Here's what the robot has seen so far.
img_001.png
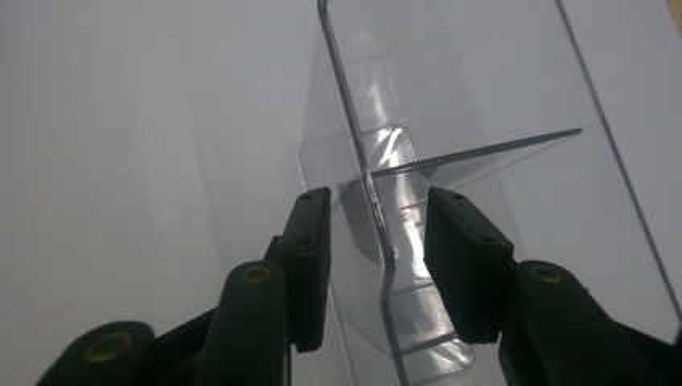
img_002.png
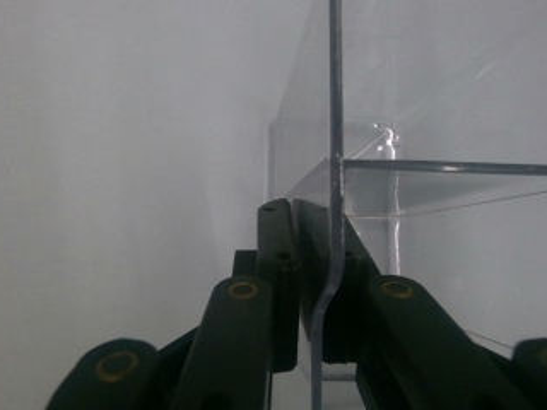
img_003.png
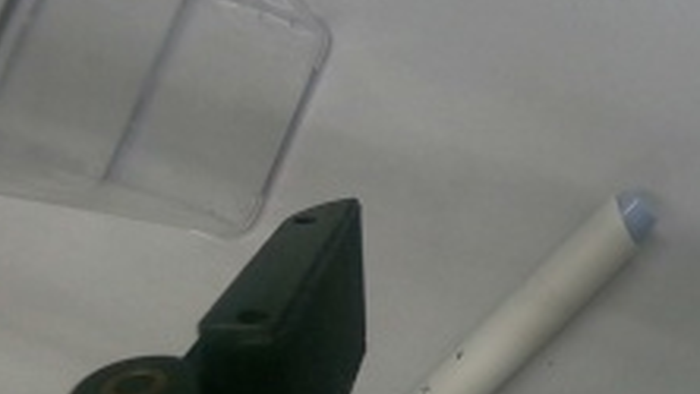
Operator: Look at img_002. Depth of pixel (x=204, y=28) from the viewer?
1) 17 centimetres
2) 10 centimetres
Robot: 1) 17 centimetres
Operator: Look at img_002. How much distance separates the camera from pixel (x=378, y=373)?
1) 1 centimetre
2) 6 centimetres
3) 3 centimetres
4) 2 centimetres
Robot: 2) 6 centimetres
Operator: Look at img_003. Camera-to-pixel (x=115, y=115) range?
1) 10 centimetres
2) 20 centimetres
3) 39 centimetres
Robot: 2) 20 centimetres
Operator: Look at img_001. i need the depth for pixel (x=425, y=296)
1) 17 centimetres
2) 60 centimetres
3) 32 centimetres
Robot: 1) 17 centimetres
